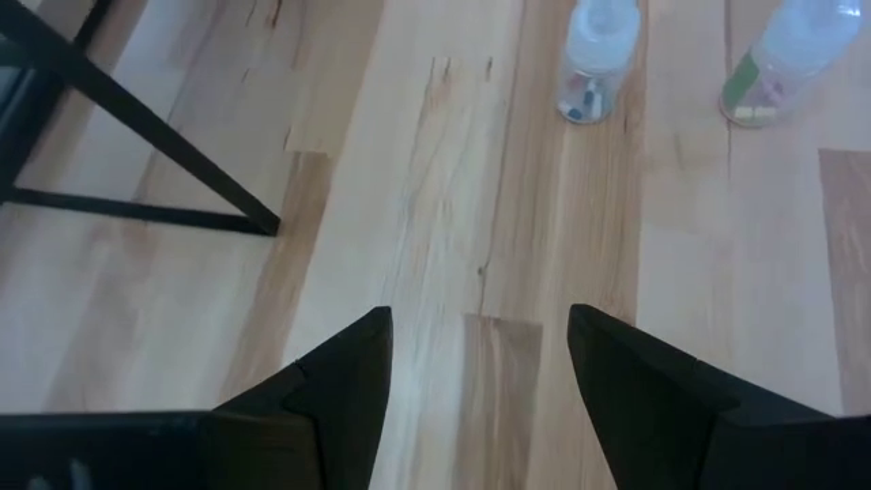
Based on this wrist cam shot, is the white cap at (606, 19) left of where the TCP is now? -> No
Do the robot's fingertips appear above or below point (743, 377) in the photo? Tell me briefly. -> The robot's fingertips appear above point (743, 377) in the photo.
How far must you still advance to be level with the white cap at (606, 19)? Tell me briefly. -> 135 mm.
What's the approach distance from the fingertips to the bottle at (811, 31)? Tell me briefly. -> Close to 116 mm.
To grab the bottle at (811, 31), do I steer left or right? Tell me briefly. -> Should be right.
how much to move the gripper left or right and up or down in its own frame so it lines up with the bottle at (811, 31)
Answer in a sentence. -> Move 152 mm to the right and 80 mm up.
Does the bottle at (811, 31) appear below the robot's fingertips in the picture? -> No.
